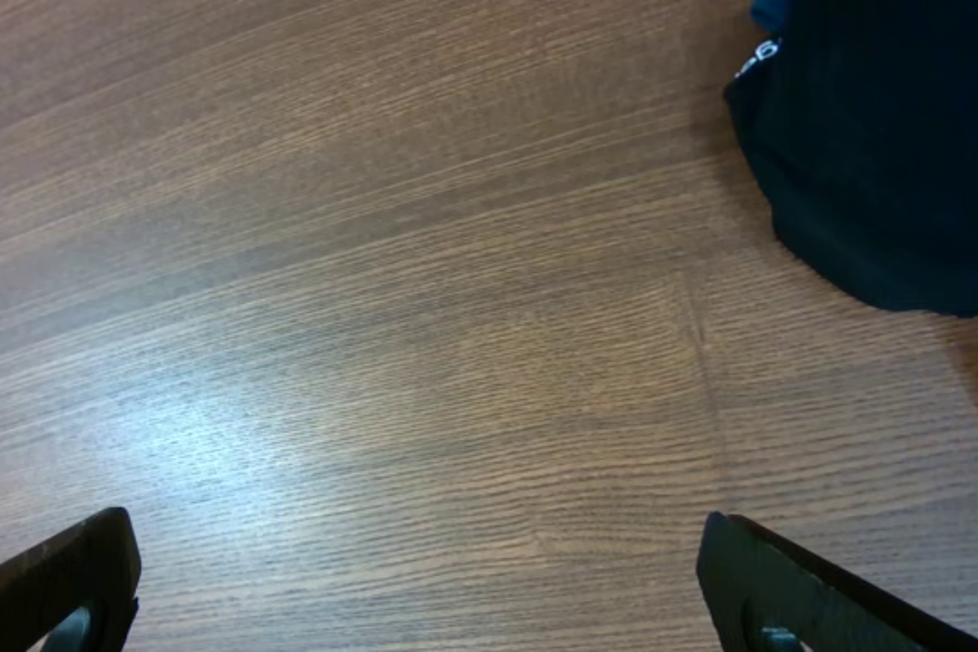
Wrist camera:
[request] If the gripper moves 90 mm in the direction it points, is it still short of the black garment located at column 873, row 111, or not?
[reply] yes
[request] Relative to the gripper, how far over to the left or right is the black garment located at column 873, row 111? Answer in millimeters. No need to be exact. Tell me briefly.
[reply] Roughly 152 mm right.
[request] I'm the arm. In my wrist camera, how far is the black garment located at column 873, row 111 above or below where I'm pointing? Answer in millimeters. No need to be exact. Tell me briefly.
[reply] Around 55 mm up, I think.
